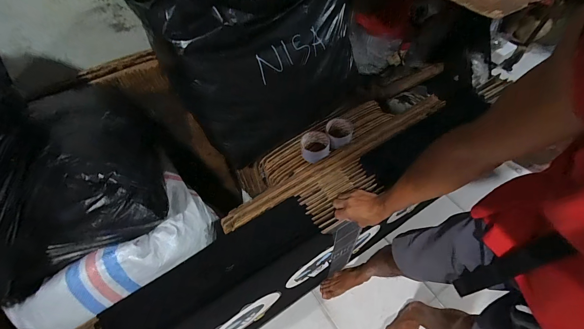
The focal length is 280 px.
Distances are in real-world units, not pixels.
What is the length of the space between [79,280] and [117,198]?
0.689 feet

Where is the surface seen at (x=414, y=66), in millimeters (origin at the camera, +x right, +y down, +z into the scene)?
(564, -450, 1291)

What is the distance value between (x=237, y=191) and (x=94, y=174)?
2.505ft

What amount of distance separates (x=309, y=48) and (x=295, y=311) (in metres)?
0.953

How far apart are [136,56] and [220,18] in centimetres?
34.8

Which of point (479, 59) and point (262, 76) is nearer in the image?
point (262, 76)

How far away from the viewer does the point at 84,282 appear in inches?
22.80

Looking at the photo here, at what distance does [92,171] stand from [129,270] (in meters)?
0.239

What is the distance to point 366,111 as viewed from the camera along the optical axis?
0.910 meters

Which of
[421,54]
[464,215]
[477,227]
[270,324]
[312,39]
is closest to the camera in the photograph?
[477,227]

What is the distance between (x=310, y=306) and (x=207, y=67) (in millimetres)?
963

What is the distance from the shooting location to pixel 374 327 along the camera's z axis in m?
1.081

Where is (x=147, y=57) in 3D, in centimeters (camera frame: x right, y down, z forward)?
(-40.0, -29.7, 77.6)

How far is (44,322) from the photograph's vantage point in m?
0.580

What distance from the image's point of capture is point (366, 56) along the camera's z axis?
4.401 ft

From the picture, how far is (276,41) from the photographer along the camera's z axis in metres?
0.635

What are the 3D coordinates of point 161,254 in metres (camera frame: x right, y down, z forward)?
(-0.289, 0.201, 0.623)

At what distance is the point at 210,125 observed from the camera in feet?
2.250

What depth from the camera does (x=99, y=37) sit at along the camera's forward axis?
3.044ft

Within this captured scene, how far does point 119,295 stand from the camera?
611mm

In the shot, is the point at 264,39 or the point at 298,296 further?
the point at 298,296

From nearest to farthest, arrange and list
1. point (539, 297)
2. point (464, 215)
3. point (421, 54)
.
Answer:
point (539, 297)
point (464, 215)
point (421, 54)

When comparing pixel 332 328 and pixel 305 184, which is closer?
pixel 305 184
